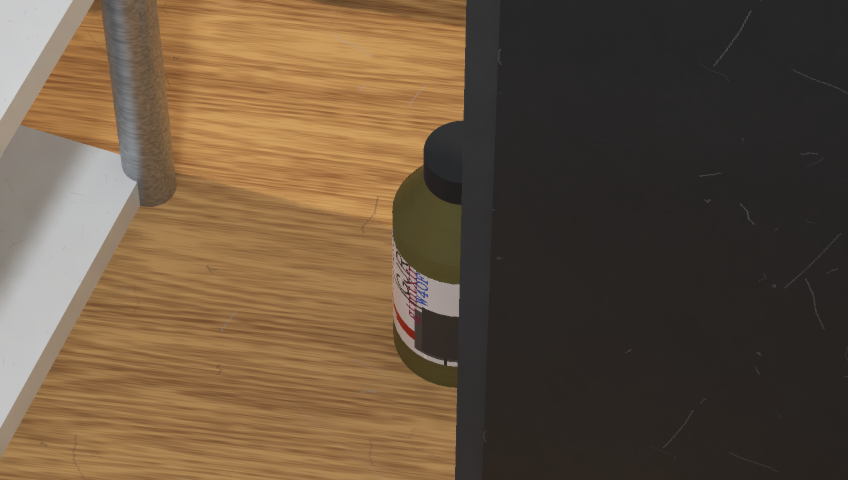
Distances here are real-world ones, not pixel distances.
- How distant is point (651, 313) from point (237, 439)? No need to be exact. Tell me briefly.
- Approximately 308 mm.
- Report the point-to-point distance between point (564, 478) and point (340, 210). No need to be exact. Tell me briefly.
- 287 mm
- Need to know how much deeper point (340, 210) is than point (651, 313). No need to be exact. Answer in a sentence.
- Point (340, 210) sits 338 mm further back.
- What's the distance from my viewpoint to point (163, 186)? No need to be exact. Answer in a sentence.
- Point (163, 186) sits about 1155 mm away.
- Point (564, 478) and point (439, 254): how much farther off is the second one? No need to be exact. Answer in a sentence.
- I'd say 141 mm.
